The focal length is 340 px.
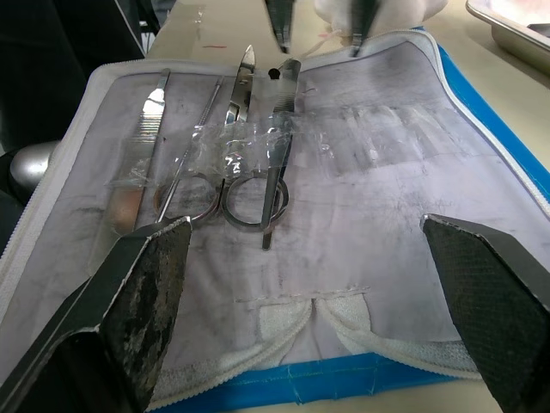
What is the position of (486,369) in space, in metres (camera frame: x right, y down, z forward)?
(0.044, 0.035, 0.070)

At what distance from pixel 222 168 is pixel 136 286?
0.062 metres

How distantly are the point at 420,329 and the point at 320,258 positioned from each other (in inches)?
1.18

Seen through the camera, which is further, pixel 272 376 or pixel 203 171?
pixel 203 171

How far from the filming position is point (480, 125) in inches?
5.05

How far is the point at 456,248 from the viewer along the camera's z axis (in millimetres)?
83

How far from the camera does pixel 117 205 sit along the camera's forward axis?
4.25 inches

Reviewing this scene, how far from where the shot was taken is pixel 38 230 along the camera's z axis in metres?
0.099

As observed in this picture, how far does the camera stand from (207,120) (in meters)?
0.138

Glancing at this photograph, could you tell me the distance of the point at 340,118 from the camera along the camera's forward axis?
0.136 metres

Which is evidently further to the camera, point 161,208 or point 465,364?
point 161,208

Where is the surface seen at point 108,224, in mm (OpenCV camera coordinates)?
(-51, 7, 103)

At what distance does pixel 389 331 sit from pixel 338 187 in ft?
0.156

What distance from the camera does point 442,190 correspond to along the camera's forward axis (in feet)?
0.352

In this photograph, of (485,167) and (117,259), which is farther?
(485,167)

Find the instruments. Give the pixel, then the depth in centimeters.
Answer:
[232, 185], 11.3 centimeters

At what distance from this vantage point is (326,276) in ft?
0.293

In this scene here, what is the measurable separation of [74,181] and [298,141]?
0.261 ft
